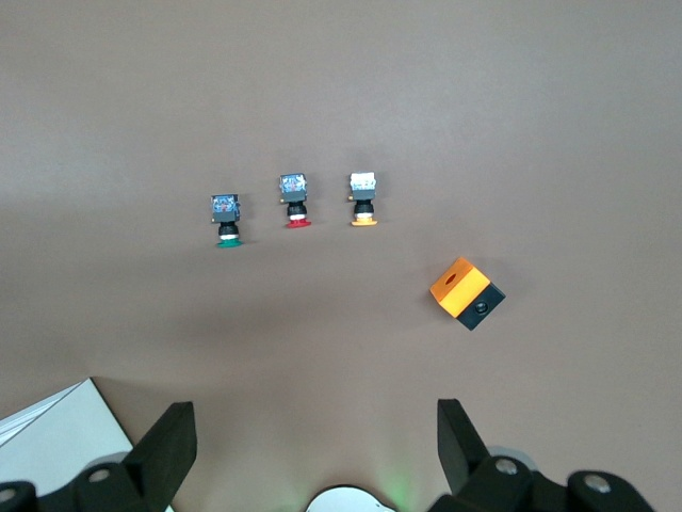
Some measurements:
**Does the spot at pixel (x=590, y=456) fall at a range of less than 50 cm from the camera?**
no

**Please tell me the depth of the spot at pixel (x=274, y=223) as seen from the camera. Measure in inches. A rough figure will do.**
25 in.

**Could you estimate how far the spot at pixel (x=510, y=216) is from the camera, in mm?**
628 mm.

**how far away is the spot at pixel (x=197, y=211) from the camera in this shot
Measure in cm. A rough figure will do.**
The camera is 63 cm from the spot at pixel (x=197, y=211).

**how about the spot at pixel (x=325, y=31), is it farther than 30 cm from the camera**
yes

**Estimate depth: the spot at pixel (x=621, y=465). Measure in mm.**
I'd say 718 mm.

